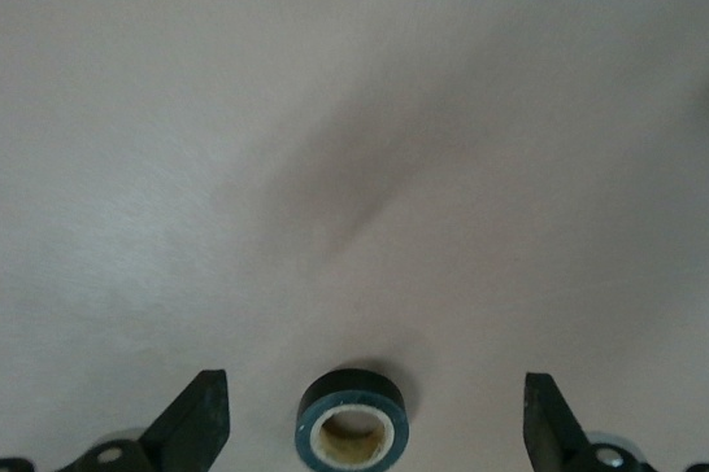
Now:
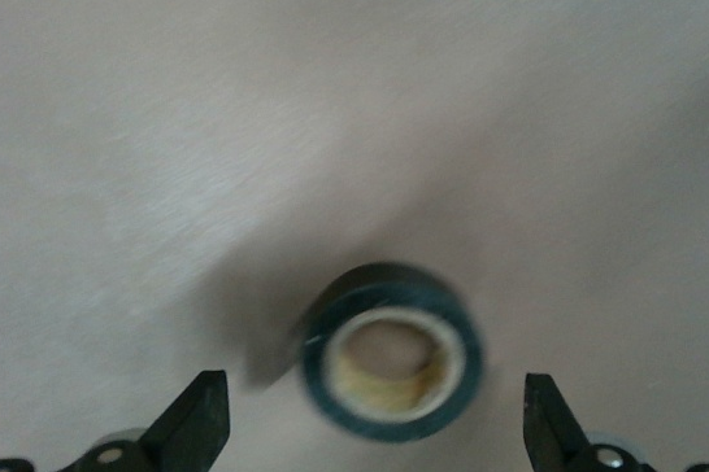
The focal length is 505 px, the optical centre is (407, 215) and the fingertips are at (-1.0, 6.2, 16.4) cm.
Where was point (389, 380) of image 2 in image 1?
[350, 441]
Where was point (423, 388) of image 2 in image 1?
[372, 446]
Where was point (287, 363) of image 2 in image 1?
[285, 436]
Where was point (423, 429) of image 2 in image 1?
out of view
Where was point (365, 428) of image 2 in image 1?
out of view
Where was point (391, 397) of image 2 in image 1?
[353, 453]
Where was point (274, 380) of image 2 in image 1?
[278, 446]
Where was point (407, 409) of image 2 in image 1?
[363, 460]
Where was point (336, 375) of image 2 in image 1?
[318, 445]
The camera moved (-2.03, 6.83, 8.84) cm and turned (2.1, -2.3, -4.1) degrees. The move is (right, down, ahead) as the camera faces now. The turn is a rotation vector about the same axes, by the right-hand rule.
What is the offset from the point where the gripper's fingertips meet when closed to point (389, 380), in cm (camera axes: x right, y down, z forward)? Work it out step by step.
In image 1: (350, 441)
Lens distortion: small
Without the rotation = (350, 441) rotated by (-2.1, 2.3, 4.1) degrees = (353, 459)
Disparity in y = 459 - 380 = 79 px
Pixels from centre = 459 - 215 = 244 px
Depth = (focal length · move down - pixels from centre · move ahead) / disparity = (505 · 6.83 - 244 · 8.84) / 79 = (3449.15 - 2156.96) / 79 = 1292.19 / 79 = 16.4 cm
Right of the camera = (x - centre x) · depth / focal length = (389 - 407) · 16.4 / 505 = -0.6 cm
Down from the camera = (y - centre y) · depth / focal length = (380 - 215) · 16.4 / 505 = 5.4 cm
From the fingertips = (right, down, depth) - fingertips = (-0.6, 5.4, 16.4) - (-1.0, 6.2, 16.4) = (0.4, -0.8, 0.0) cm
Between the fingers? yes
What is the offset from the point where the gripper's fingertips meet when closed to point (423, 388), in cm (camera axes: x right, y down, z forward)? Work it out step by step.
In image 1: (372, 446)
Lens distortion: small
Without the rotation = (372, 446) rotated by (-2.1, 2.3, 4.1) degrees = (375, 466)
Disparity in y = 466 - 388 = 78 px
Pixels from centre = 466 - 215 = 251 px
Depth = (focal length · move down - pixels from centre · move ahead) / disparity = (505 · 6.83 - 251 · 8.84) / 78 = (3449.15 - 2218.84) / 78 = 1230.31 / 78 = 15.8 cm
Right of the camera = (x - centre x) · depth / focal length = (423 - 407) · 15.8 / 505 = 0.5 cm
Down from the camera = (y - centre y) · depth / focal length = (388 - 215) · 15.8 / 505 = 5.4 cm
From the fingertips = (right, down, depth) - fingertips = (0.5, 5.4, 15.8) - (-1.0, 6.2, 16.4) = (1.5, -0.8, -0.6) cm
Between the fingers? yes
